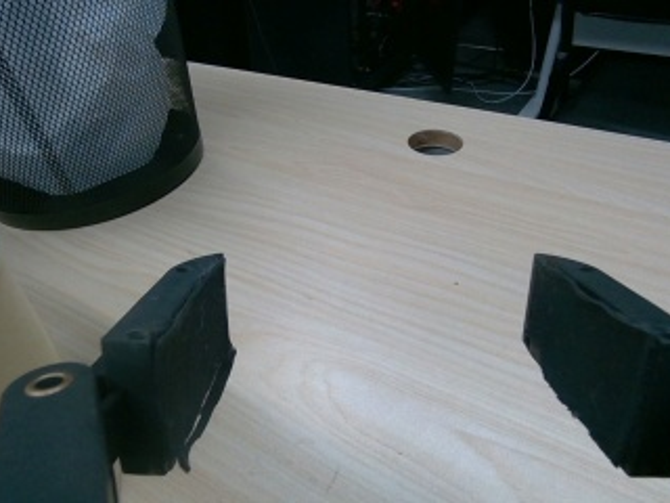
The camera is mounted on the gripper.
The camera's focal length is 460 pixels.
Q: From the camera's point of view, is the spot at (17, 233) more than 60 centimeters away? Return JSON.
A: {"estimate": false}
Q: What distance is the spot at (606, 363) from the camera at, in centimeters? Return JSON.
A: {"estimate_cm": 7.4}
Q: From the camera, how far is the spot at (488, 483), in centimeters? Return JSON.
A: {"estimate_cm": 19.1}
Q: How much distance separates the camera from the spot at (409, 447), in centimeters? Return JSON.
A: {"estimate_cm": 20.4}
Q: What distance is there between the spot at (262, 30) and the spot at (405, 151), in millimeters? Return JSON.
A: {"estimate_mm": 1535}
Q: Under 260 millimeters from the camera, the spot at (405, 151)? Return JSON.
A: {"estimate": false}
